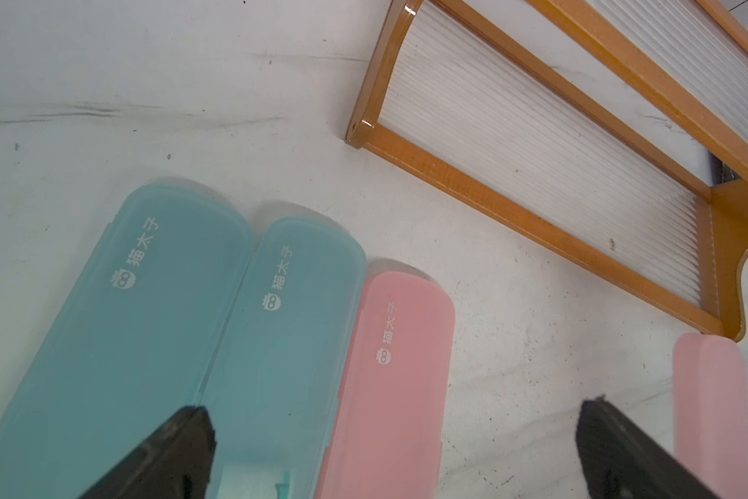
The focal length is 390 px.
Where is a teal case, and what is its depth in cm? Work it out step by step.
Position in the image: (273, 386)
Edges: (210, 372), (337, 399)
Size in pixels = √((337 − 210)² + (399 − 372)²) = 130 px
Actual size ≈ 7.6 cm
Depth = focal length × actual size ÷ size in pixels = 390 × 7.6 ÷ 130 = 22.8 cm
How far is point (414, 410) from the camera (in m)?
0.26
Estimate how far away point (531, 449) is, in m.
0.31
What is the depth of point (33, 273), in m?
0.20
